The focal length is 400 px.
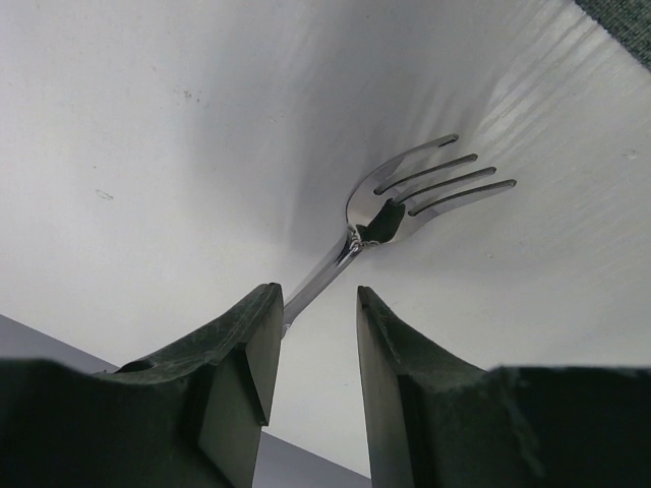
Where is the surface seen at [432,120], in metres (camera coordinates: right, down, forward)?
(0.029, -0.036, 0.113)

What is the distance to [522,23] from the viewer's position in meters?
0.092

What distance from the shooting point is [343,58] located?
0.107 m

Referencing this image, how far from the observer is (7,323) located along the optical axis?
1.008 feet

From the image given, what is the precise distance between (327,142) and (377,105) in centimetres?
2.1

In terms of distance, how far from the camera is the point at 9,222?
0.669 ft

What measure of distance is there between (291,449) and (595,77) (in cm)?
38.8

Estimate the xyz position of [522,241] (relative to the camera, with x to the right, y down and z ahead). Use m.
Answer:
(0.066, -0.002, 0.135)

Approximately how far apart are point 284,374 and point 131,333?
0.106 metres

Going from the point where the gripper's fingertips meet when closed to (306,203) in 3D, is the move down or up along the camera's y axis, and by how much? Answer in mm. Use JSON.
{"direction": "up", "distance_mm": 32}

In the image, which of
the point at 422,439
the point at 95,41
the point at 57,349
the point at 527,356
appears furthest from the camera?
the point at 57,349

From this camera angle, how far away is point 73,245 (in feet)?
0.672

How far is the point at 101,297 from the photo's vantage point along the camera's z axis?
237 mm

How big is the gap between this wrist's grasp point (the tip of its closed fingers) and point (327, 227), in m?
0.025

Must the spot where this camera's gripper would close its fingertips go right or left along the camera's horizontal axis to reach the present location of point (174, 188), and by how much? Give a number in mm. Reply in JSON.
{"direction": "left", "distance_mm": 57}

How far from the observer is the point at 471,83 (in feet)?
0.340

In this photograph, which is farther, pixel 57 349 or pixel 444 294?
pixel 57 349

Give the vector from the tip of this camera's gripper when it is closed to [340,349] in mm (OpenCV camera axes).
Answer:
(10, 38, 64)

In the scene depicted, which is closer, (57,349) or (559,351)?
(559,351)

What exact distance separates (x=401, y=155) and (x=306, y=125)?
3.1cm

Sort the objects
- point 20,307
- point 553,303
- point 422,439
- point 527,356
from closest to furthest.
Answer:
1. point 422,439
2. point 553,303
3. point 527,356
4. point 20,307

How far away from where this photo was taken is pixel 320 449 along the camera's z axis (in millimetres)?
335

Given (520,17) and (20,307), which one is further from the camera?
(20,307)

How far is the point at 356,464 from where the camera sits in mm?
338

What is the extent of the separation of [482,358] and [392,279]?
66 mm

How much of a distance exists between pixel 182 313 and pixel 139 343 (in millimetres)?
68

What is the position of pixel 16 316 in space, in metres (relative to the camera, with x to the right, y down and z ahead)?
(-0.231, 0.051, 0.291)
